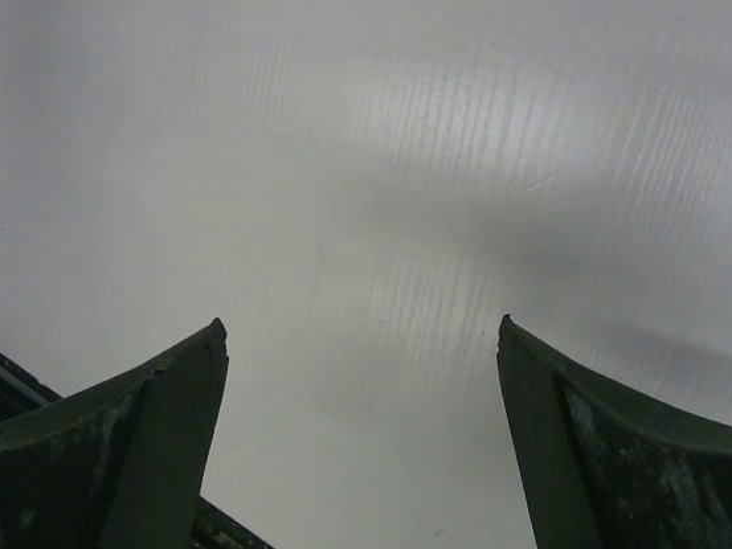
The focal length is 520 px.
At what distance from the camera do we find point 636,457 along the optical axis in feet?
0.221

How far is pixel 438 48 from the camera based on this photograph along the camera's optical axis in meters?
0.220

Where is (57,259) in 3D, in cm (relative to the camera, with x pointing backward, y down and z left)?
(-39.0, -1.1, 22.9)

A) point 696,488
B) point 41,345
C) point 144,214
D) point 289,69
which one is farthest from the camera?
point 41,345

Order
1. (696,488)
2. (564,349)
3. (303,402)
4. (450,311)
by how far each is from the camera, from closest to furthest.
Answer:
(696,488), (564,349), (450,311), (303,402)

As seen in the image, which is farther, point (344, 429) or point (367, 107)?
point (344, 429)

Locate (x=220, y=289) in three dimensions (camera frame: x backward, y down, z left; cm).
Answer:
(-30.4, 0.8, 8.4)

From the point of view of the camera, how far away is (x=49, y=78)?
37.0 centimetres

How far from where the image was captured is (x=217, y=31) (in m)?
0.283

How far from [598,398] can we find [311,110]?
20.9 centimetres

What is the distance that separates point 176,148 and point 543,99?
21.3cm

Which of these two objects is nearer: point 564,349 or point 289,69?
point 564,349

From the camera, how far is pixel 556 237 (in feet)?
0.668

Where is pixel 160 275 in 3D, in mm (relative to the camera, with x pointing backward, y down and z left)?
(-330, 1, 129)

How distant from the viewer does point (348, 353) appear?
0.262 metres

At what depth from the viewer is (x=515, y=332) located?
132 mm

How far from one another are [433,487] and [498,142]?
0.161m

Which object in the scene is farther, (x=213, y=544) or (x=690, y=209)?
(x=213, y=544)

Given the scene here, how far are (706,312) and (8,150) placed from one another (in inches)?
18.69

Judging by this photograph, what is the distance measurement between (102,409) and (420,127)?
0.178m

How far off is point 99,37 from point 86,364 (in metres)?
0.228

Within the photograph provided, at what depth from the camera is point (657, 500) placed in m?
0.062

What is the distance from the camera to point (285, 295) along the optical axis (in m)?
0.279
